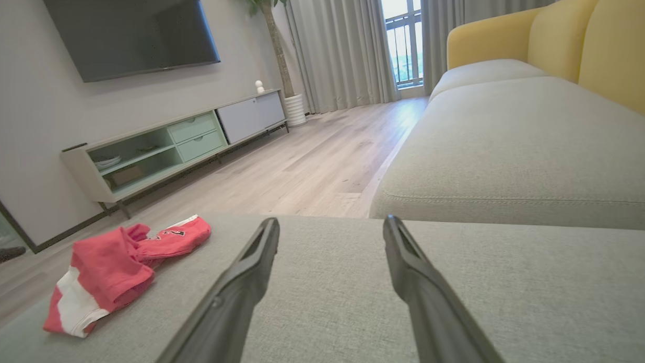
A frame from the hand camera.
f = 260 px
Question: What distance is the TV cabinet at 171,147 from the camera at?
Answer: 1.97 metres.

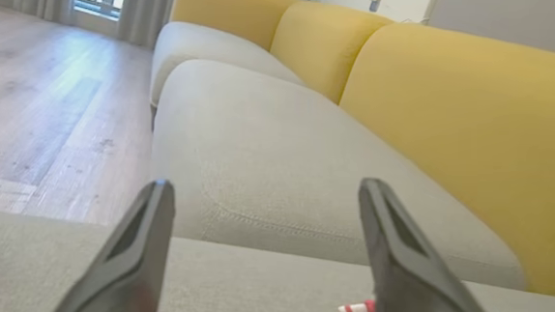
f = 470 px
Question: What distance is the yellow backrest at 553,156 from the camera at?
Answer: 0.83 metres.

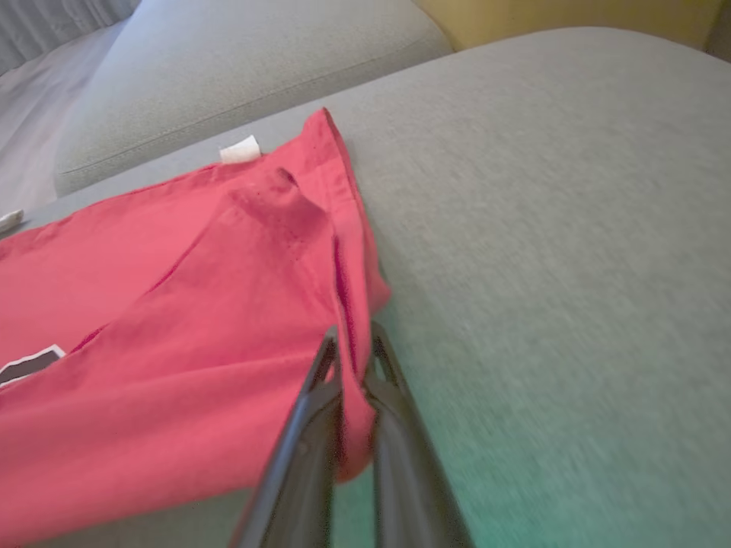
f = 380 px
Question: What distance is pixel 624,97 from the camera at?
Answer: 0.24 metres.

